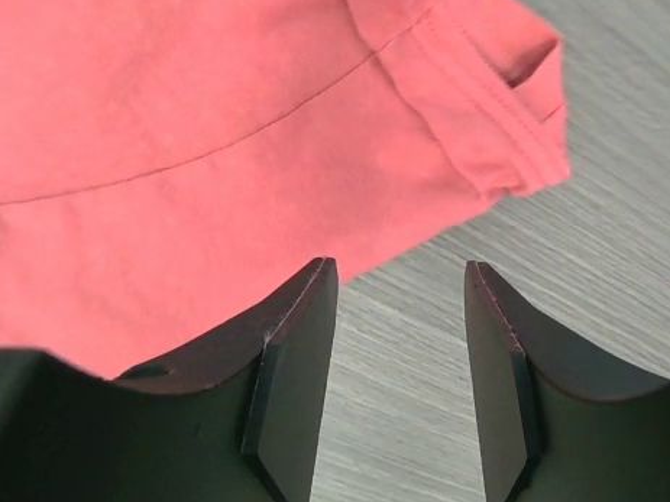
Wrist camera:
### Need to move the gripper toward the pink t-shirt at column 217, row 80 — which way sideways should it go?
left

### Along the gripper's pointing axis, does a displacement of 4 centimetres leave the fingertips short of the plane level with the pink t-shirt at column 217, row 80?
yep

